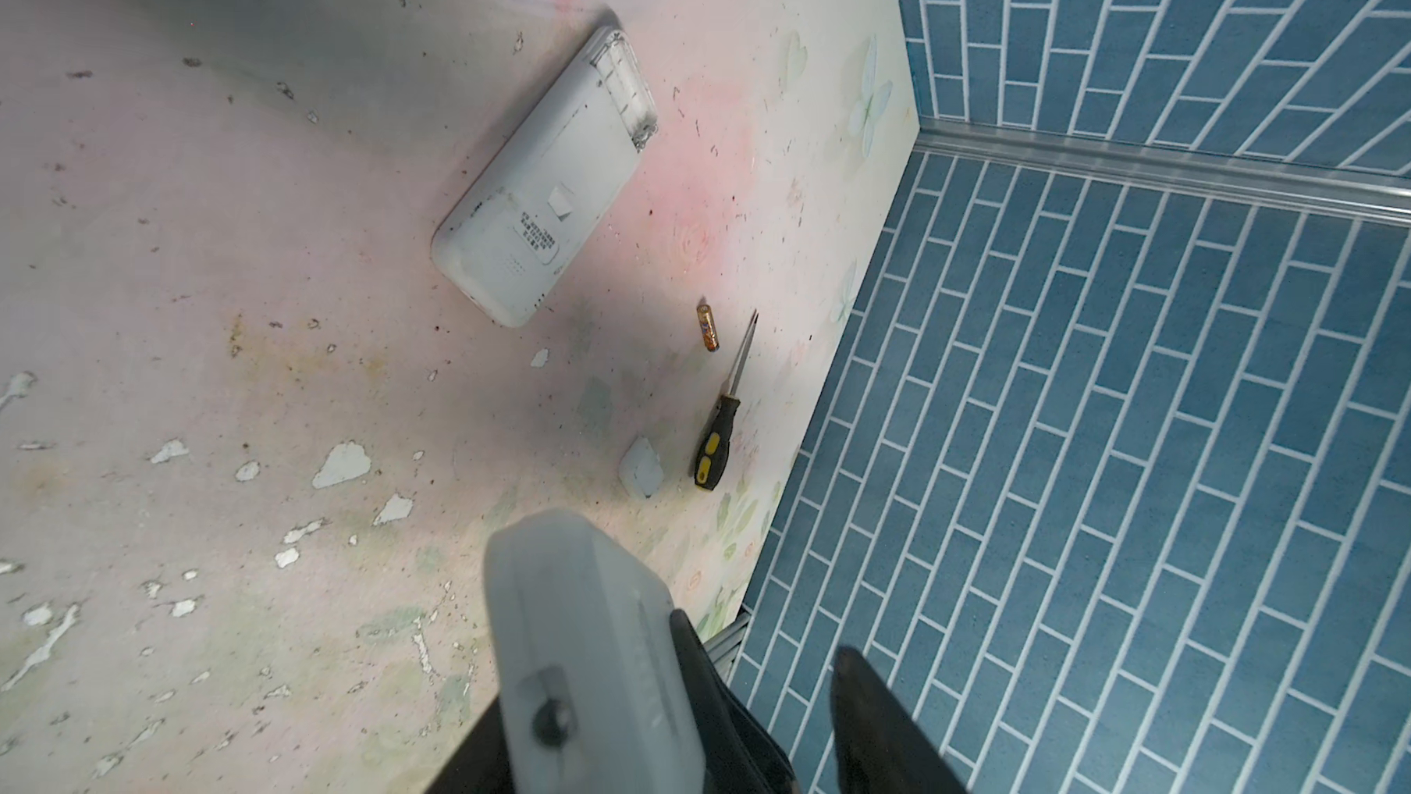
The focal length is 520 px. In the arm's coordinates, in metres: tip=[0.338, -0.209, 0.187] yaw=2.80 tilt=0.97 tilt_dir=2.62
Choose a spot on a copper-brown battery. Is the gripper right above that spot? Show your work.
Copper-brown battery: pixel (706, 314)
Where the gripper would land: (250, 348)
Offset right in the image: about 0.258 m
Offset up in the image: about -0.106 m (measured parallel to the ground, though from here the point appears above the landing spot)
Image right, in the arm's axes = (cos(yaw), sin(yaw)) = (cos(2.80), sin(2.80)) = (-0.942, 0.335)
Image up, in the arm's axes = (-sin(yaw), cos(yaw)) = (-0.335, -0.942)
Move = offset right * image right + offset up * image up = 0.258 * (-0.942, 0.335) + (-0.106) * (-0.335, -0.942) = (-0.208, 0.186) m
Goal = tip + move = (0.338, -0.209) + (-0.208, 0.186) = (0.130, -0.023) m
Length of the move = sqrt((-0.208)^2 + 0.186^2) = 0.279 m
Lined up (within 0.02 m)? 0.279 >= 0.02, so no
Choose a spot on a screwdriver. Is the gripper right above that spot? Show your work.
Screwdriver: pixel (712, 457)
Where the gripper would land: (250, 348)
Offset right in the image: about 0.255 m
Offset up in the image: about -0.237 m
Image right, in the arm's axes = (cos(yaw), sin(yaw)) = (cos(2.80), sin(2.80)) = (-0.942, 0.335)
Image up, in the arm's axes = (-sin(yaw), cos(yaw)) = (-0.335, -0.942)
Move = offset right * image right + offset up * image up = 0.255 * (-0.942, 0.335) + (-0.237) * (-0.335, -0.942) = (-0.161, 0.309) m
Goal = tip + move = (0.338, -0.209) + (-0.161, 0.309) = (0.177, 0.100) m
Length of the move = sqrt((-0.161)^2 + 0.309^2) = 0.348 m
Lined up (within 0.02 m)? 0.348 >= 0.02, so no
